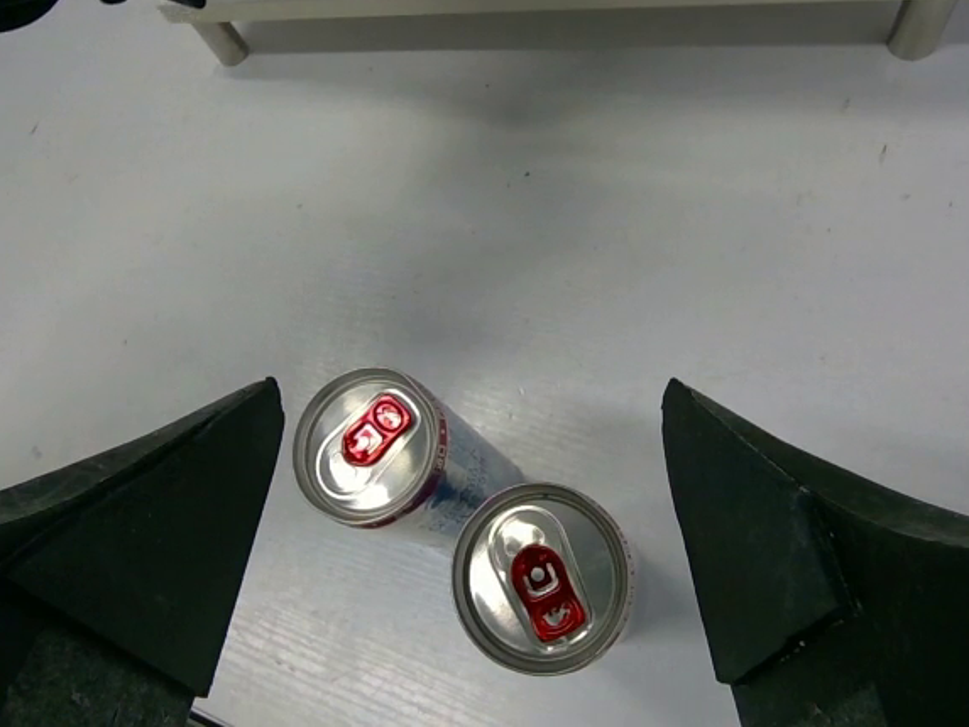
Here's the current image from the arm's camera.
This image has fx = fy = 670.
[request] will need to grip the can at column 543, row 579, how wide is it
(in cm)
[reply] 5.1 cm.
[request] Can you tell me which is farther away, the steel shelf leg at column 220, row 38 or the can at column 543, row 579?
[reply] The steel shelf leg.
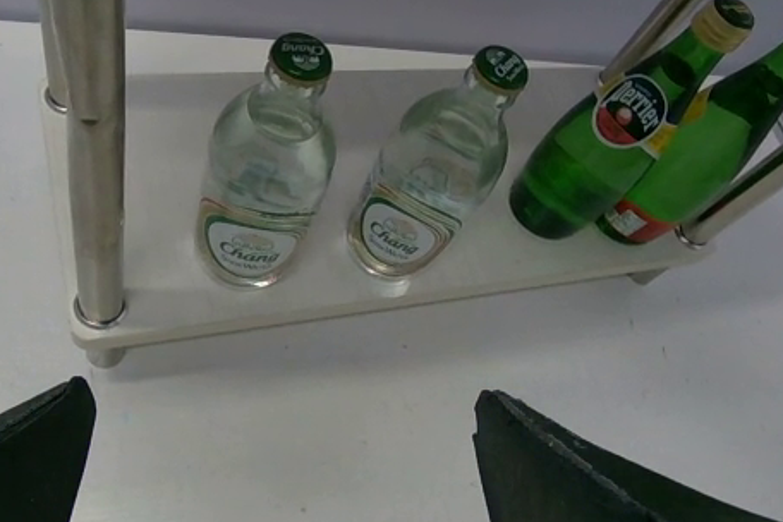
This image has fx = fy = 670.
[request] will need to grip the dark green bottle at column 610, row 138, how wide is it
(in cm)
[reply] 5.2 cm.
